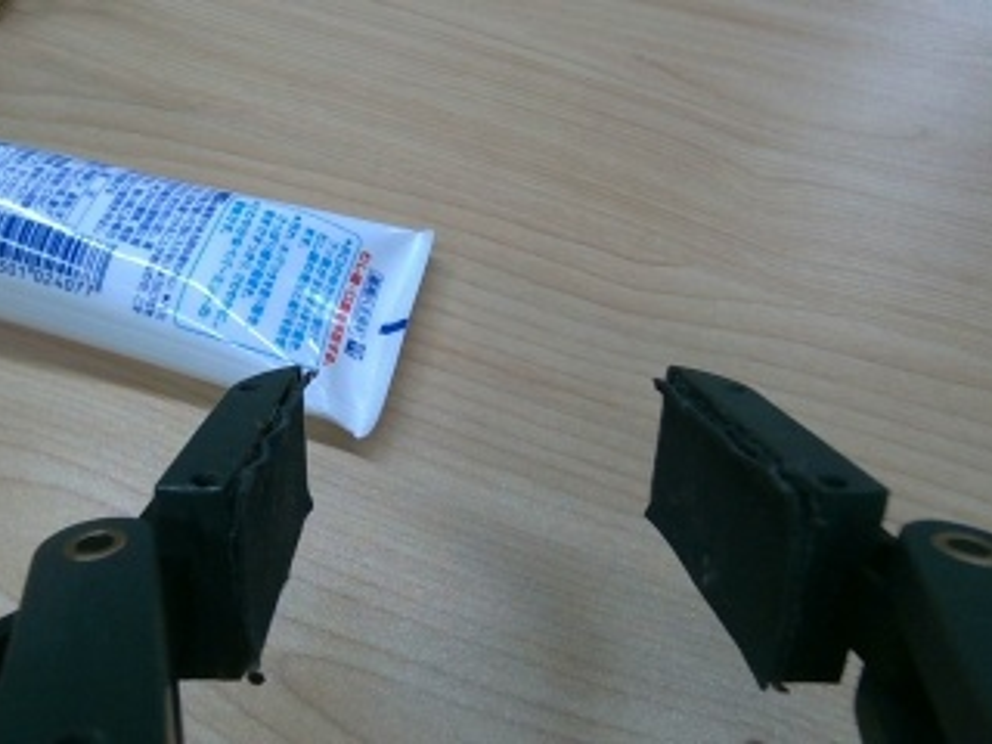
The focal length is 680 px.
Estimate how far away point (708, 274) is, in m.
0.181
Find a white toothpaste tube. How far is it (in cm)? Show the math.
Pixel: (224, 286)
Edge pixels: (65, 335), (102, 165)
Apparent size = sqrt((102 - 65)**2 + (335 - 165)**2) = 174 px
Physical size ~ 4.0 cm
Depth = focal length * physical size / apparent size = 680 * 4.0 / 174 = 15.6 cm
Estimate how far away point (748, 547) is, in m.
0.078
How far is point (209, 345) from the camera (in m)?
0.143
